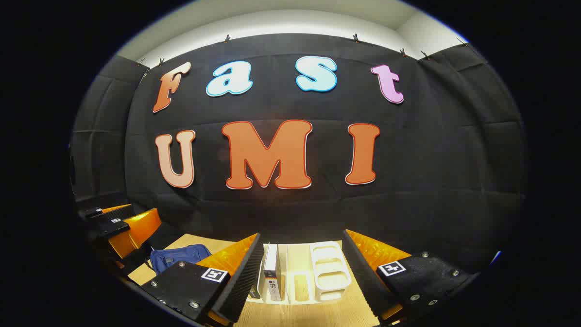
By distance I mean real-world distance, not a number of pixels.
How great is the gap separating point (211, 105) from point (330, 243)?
2.624 ft

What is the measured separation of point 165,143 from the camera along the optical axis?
585 millimetres

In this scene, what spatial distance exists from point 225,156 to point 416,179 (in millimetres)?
1016

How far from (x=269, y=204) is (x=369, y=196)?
1.585ft

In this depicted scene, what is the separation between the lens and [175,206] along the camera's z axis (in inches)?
25.33

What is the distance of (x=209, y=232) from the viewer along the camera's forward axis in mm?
684

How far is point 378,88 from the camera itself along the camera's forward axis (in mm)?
658

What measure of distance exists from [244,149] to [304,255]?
52.6cm

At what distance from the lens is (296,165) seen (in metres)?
0.638

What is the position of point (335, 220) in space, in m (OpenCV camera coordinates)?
(0.223, 0.319, 0.699)

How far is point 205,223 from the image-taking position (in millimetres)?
677

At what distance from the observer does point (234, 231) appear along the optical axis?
0.692 m

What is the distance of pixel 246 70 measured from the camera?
58.1 centimetres

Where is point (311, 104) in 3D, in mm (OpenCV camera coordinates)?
(87, -290, 625)

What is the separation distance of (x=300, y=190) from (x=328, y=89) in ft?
1.749

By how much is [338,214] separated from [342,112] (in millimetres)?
536

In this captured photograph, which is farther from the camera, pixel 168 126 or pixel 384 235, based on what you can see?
pixel 384 235

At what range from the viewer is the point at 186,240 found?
2.086ft

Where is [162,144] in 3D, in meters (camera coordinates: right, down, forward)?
(-0.647, -0.114, 0.582)
